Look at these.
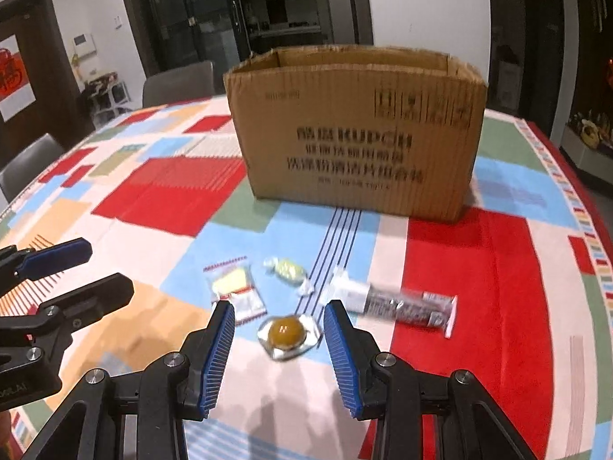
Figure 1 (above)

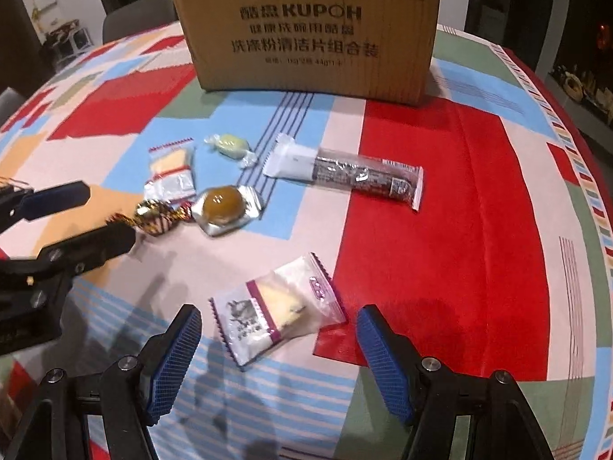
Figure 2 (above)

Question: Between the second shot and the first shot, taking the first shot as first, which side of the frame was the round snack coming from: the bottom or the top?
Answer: the bottom

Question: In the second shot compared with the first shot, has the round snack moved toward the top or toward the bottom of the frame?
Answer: toward the top

